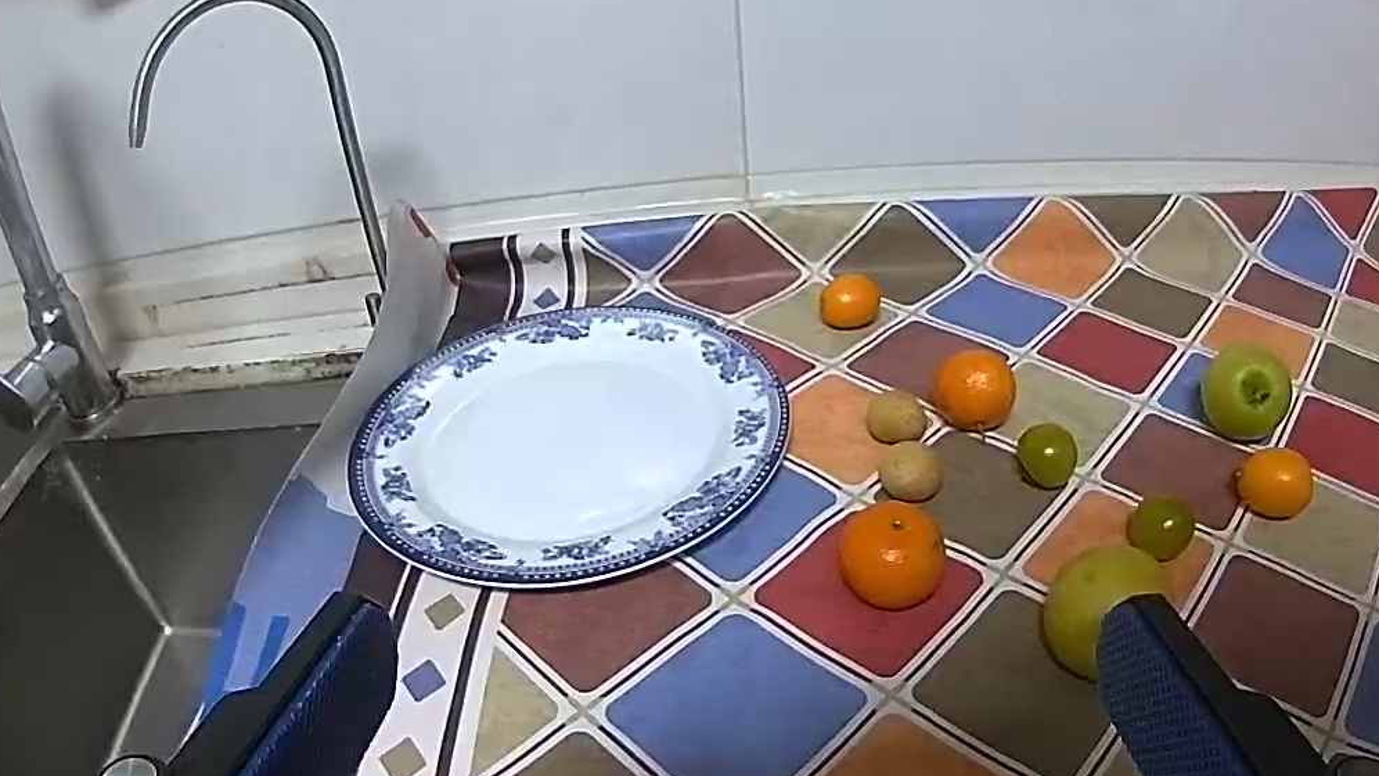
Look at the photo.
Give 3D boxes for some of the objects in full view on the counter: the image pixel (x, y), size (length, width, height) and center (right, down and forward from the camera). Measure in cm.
orange tangerine: [892, 556], [4.0, 2.8, 3.3], [7.6, 6.8, 31.5] cm

